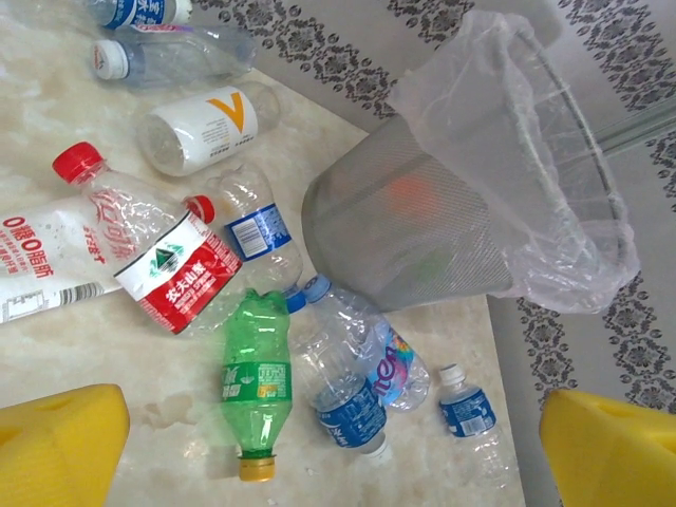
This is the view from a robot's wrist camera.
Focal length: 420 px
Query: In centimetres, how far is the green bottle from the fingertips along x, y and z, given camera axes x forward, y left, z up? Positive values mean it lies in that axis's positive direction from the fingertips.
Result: [25.7, 6.3, -5.6]
